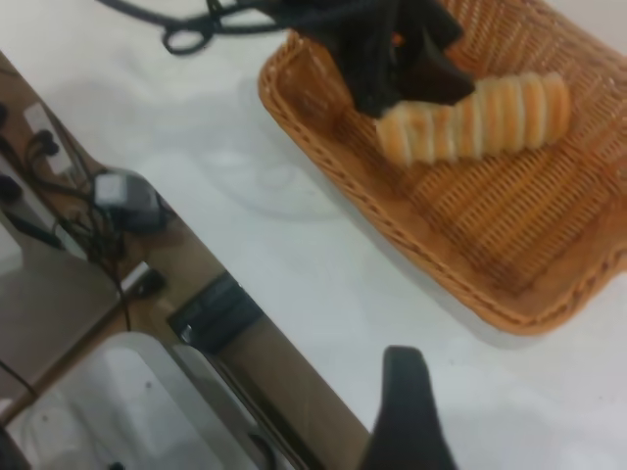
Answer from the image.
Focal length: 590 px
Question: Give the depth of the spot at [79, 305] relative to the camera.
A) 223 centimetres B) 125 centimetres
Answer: B

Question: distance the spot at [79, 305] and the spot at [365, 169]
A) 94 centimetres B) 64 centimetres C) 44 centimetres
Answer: A

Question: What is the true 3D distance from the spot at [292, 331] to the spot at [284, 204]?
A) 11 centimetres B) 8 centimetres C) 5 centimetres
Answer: A

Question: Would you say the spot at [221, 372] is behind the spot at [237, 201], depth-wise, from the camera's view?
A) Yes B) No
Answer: A

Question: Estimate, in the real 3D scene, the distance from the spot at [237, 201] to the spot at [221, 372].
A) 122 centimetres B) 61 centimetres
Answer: B

